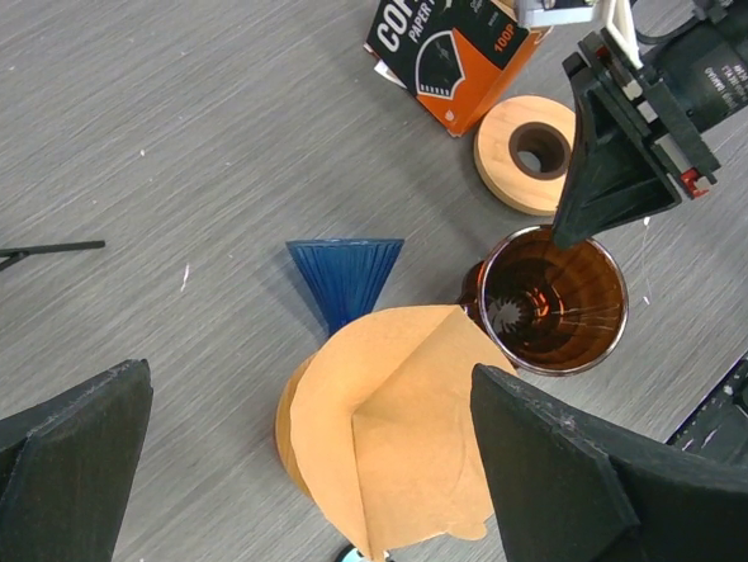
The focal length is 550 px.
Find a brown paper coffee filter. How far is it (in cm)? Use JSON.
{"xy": [379, 411], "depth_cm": 30.7}
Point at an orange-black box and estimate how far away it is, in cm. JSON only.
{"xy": [454, 47], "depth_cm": 46.1}
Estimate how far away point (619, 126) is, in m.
0.314
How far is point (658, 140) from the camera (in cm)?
30.3
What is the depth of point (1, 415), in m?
0.418
